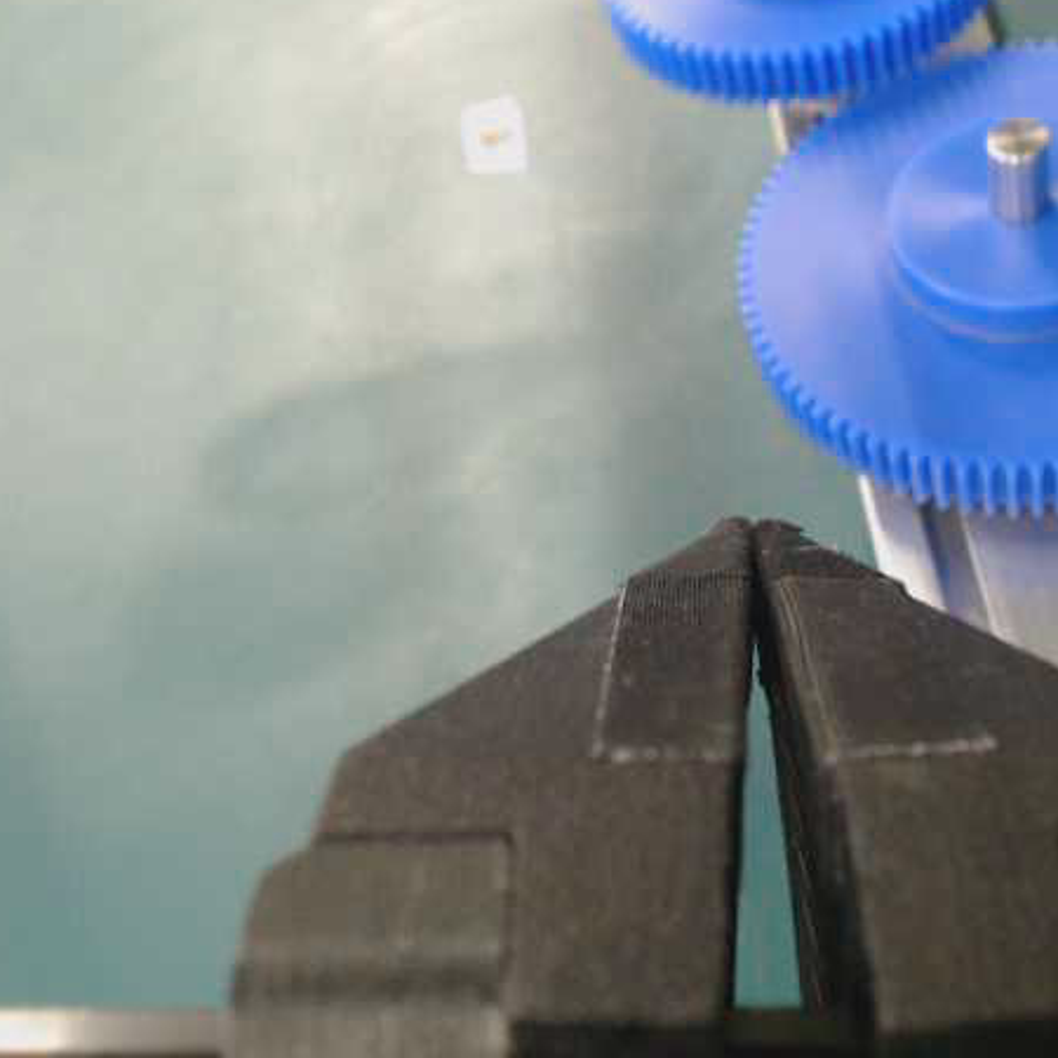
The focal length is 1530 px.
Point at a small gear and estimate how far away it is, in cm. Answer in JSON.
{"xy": [732, 12], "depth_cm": 34.4}
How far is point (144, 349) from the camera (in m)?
0.422
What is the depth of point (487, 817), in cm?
8.4
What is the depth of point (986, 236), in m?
0.305
